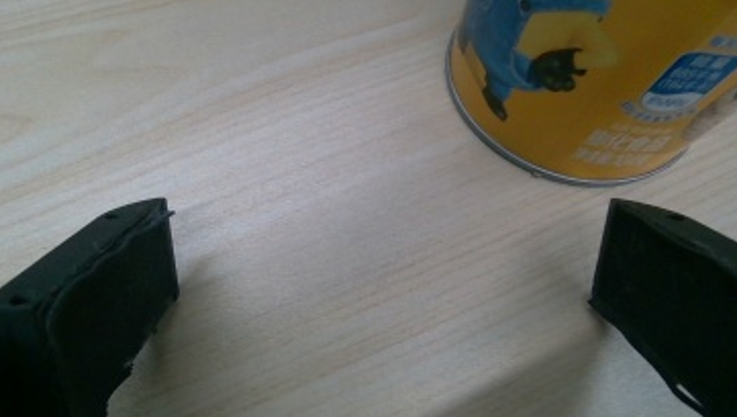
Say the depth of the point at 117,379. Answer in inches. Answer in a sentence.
The point at 117,379 is at a depth of 2.7 inches.

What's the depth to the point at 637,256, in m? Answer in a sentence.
The z-distance from the camera to the point at 637,256 is 0.082 metres.

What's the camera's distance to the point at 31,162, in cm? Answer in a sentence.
The point at 31,162 lies at roughly 11.3 centimetres from the camera.

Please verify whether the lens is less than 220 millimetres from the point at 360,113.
yes

